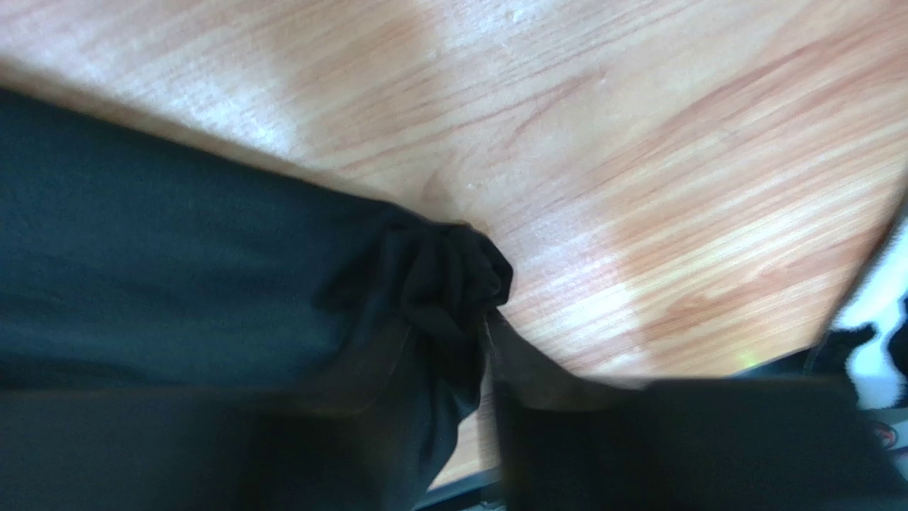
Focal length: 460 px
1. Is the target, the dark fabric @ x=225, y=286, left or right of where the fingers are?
Left.
